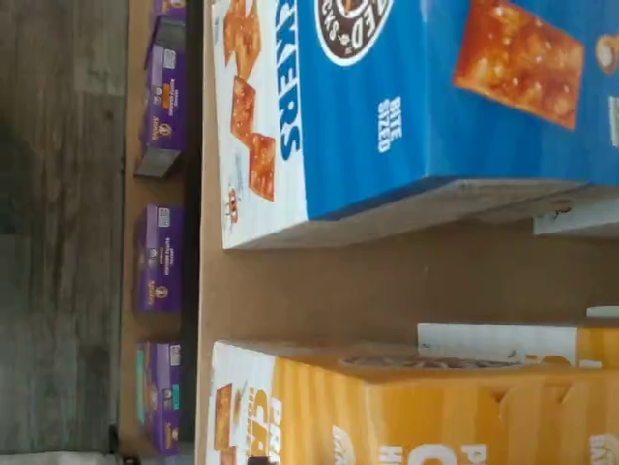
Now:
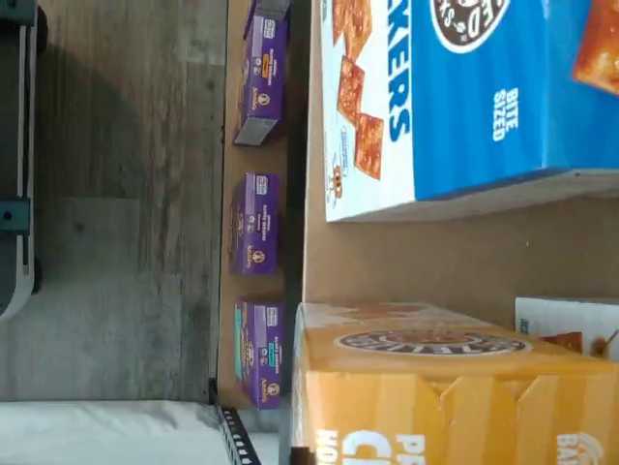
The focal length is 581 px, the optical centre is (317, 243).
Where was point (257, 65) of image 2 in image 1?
[157, 94]
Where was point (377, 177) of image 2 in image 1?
[271, 198]
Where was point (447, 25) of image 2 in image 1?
[332, 38]
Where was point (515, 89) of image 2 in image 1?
[398, 98]
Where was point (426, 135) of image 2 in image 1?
[316, 151]
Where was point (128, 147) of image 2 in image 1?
[17, 180]
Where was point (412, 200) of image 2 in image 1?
[305, 219]
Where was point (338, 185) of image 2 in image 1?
[234, 209]
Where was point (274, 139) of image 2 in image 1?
[177, 170]
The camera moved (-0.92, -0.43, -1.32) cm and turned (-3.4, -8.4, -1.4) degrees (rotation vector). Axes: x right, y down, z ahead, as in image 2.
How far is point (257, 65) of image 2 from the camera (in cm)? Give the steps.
In image 1: (157, 94)
Lens distortion: small
Without the rotation = (157, 94) rotated by (3.4, 8.4, 1.4) degrees = (248, 59)
Parallax in x = 248 − 257 = -9 px, too small to triangulate
Depth ≈ 79.6 cm
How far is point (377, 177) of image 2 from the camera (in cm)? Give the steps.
In image 1: (271, 198)
Lens distortion: small
Without the rotation = (271, 198) rotated by (3.4, 8.4, 1.4) degrees = (358, 163)
Parallax in x = 358 − 377 = -19 px
Pixels from centre = 358 − 317 = 41 px
Depth = (focal length × move right − pixels from centre × move ahead) ÷ parallax = (581 × (-0.92) − 41 × (-1.32)) ÷ (-19) = (-534.52 − (-54.12)) ÷ (-19) = -480.4 ÷ (-19) = 25.3 cm
